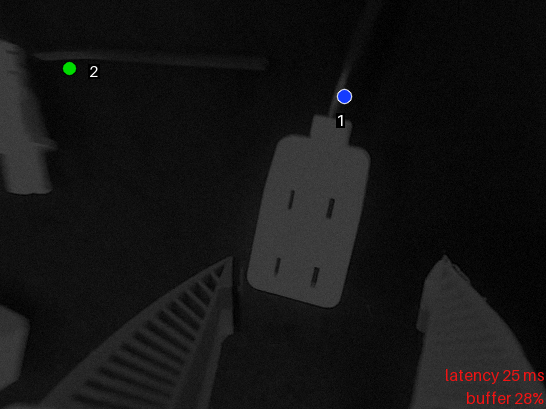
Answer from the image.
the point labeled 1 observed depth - 6 in.
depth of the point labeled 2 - 7 in.
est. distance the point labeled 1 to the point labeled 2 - 4 in.
